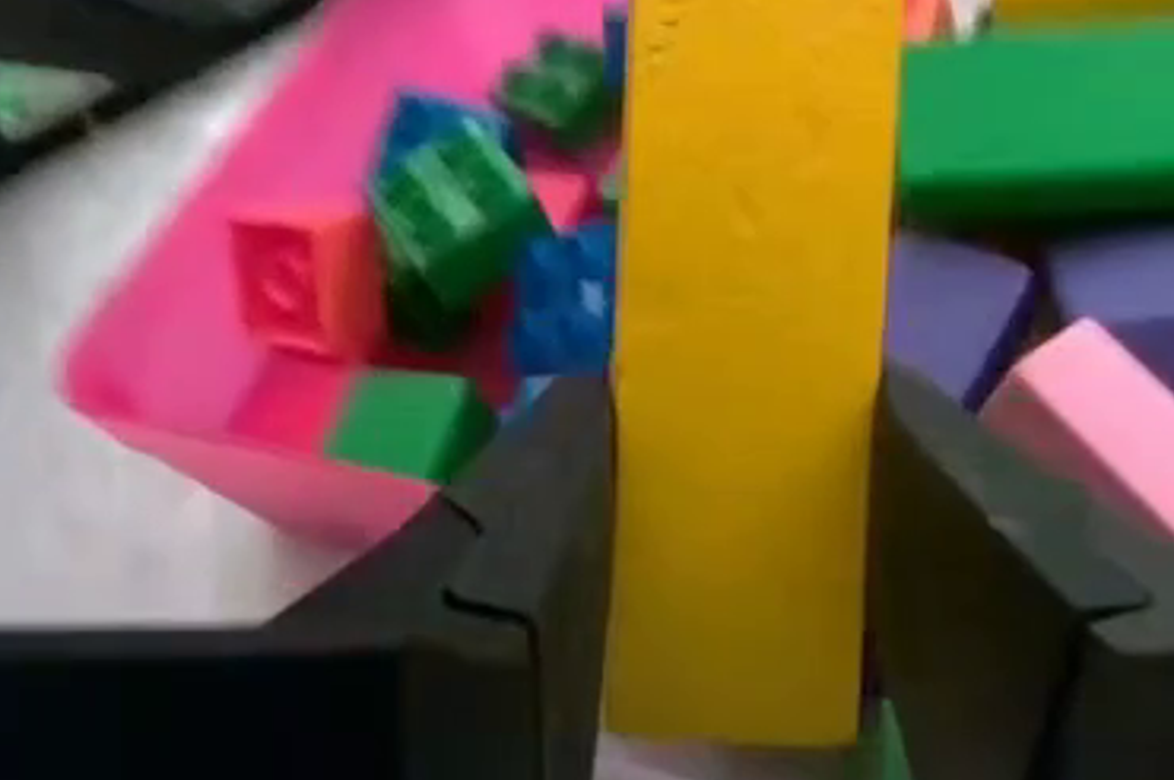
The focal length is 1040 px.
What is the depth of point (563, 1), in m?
0.31
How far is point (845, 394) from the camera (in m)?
0.10
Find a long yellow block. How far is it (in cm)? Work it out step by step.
Pixel: (747, 331)
Endpoints: (615, 337), (881, 351)
Span in the image = √((881 − 615)² + (351 − 337)²) = 266 px
Real span ≈ 2.5 cm
Distance from the camera = focal length × real span ÷ span in the image = 1040 × 2.5 ÷ 266 = 9.8 cm
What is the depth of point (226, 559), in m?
0.26
